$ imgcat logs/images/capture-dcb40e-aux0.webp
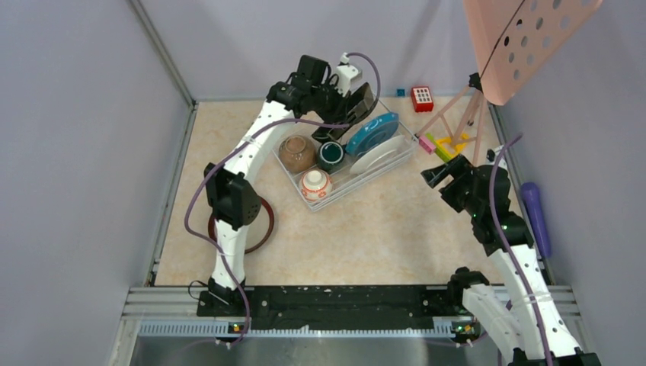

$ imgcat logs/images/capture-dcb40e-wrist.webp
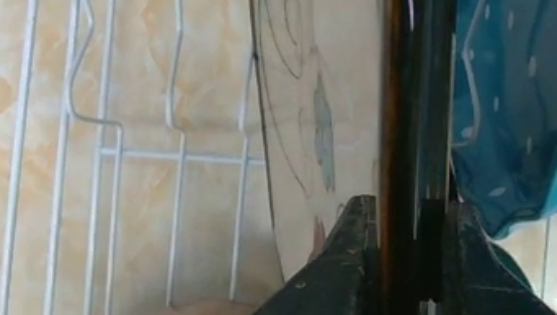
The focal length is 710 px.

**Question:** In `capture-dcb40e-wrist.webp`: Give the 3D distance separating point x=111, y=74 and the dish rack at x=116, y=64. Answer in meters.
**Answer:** 0.006 m

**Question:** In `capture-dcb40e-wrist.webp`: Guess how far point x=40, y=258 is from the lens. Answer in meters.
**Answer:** 0.398 m

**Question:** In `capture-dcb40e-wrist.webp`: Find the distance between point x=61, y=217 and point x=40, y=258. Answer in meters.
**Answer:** 0.024 m

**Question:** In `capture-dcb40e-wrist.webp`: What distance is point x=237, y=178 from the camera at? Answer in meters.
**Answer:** 0.378 m

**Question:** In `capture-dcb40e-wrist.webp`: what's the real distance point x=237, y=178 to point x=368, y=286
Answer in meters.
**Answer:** 0.281 m

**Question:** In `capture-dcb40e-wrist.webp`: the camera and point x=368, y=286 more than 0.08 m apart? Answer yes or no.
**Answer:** yes

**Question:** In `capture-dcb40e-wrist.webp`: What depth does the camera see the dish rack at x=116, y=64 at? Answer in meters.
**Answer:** 0.389 m

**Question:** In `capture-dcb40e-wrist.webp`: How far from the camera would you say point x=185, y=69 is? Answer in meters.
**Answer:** 0.383 m

